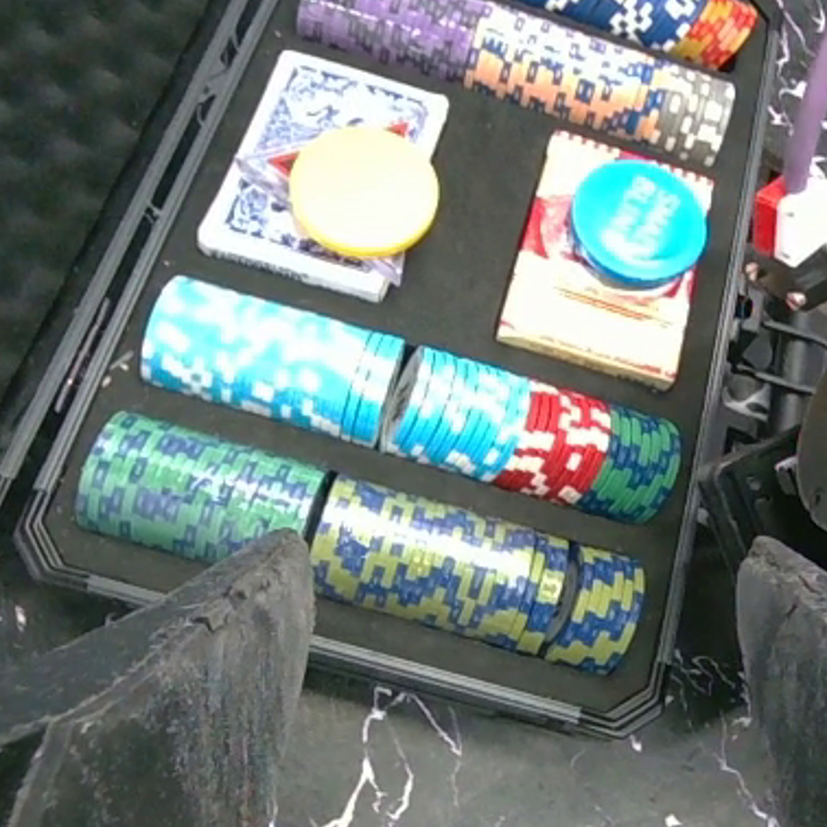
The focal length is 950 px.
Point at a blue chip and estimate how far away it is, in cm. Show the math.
Pixel: (639, 222)
Edge pixels: (572, 224), (705, 224)
Span in pixels = 705 - 572 = 133 px
True span ≈ 4.9 cm
Depth = focal length * true span / span in pixels = 950 * 4.9 / 133 = 35.0 cm
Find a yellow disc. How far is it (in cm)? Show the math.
Pixel: (364, 178)
Edge pixels: (289, 192), (438, 192)
Span in pixels = 438 - 289 = 149 px
True span ≈ 5.0 cm
Depth = focal length * true span / span in pixels = 950 * 5.0 / 149 = 31.9 cm
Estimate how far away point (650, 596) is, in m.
0.31
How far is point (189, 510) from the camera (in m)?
0.28
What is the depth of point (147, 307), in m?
0.32
